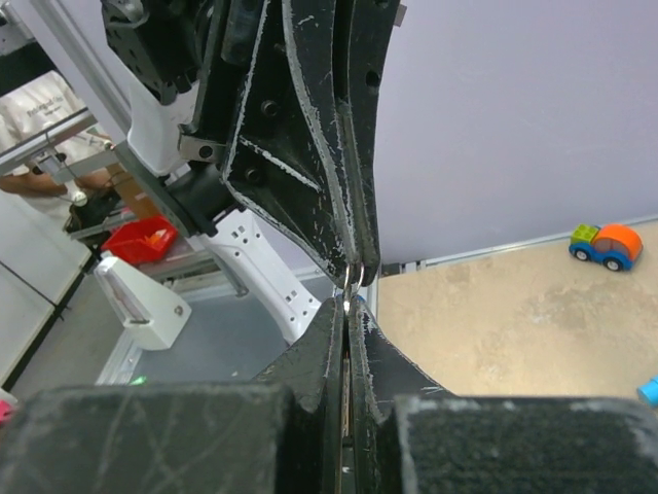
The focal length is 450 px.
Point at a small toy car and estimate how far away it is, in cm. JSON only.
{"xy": [607, 246], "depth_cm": 68.1}
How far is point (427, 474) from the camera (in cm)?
3.1
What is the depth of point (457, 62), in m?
0.653
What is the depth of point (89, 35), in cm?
63.8
